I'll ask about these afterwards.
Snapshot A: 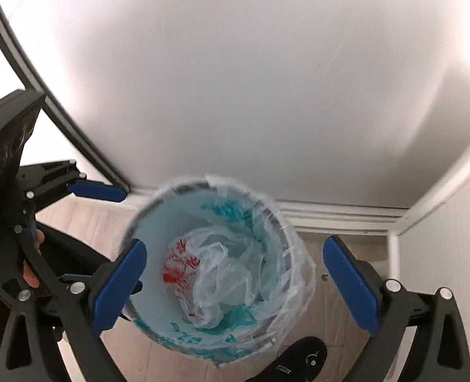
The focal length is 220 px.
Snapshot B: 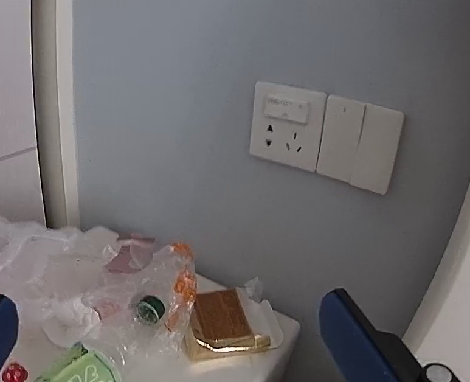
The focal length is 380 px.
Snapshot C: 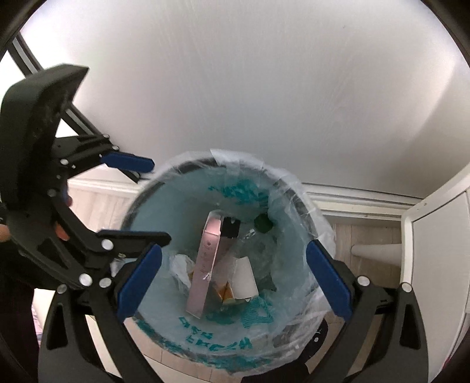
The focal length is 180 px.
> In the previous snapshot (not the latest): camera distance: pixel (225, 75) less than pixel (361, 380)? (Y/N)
N.
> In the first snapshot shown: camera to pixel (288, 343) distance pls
45.7 centimetres.
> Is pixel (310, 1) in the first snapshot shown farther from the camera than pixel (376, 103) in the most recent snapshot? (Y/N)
N.
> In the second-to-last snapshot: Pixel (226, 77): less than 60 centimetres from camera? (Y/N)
Y.
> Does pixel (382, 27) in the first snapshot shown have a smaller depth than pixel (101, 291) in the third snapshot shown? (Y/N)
N.
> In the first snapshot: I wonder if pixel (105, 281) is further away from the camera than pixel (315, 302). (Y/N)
N.
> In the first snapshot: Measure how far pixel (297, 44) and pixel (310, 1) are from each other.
6.0 centimetres.
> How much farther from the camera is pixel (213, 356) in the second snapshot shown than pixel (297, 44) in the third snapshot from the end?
16.1 centimetres.
